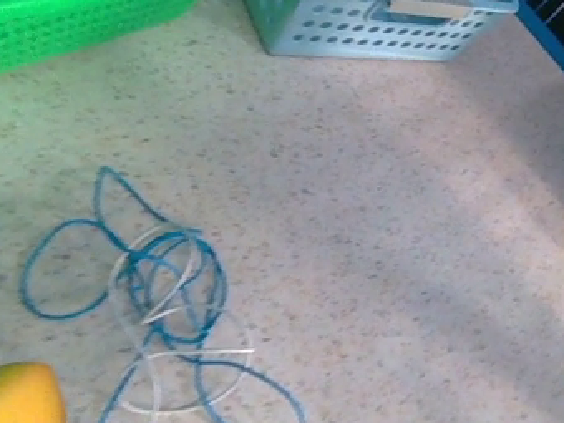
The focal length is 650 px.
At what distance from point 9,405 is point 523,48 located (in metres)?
0.642

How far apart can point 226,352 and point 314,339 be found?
0.052 meters

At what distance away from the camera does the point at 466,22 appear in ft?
1.636

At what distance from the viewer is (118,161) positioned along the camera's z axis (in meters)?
0.370

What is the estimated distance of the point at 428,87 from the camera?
0.527 meters

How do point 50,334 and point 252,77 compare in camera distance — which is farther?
point 252,77

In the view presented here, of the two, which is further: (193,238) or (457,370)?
(457,370)

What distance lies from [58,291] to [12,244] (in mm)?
31

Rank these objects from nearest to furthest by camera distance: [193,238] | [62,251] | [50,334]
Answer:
[50,334]
[62,251]
[193,238]

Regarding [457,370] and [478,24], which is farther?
[478,24]

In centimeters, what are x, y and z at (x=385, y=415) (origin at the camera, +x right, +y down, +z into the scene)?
(5.7, 11.1, 35.6)

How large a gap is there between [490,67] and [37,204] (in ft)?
1.390

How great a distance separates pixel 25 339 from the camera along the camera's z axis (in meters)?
0.305

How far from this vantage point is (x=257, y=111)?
0.432m

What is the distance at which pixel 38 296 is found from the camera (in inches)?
12.50

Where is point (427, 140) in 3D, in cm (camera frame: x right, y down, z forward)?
(11.3, -5.5, 49.0)

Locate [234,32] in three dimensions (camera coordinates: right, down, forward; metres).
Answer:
(-0.033, -0.128, 0.462)

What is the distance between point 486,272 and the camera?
1.458ft

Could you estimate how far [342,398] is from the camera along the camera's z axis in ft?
1.152

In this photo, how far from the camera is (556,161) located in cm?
55.2

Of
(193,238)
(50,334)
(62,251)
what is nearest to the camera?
(50,334)

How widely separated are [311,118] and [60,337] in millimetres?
220

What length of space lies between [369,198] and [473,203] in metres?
0.096
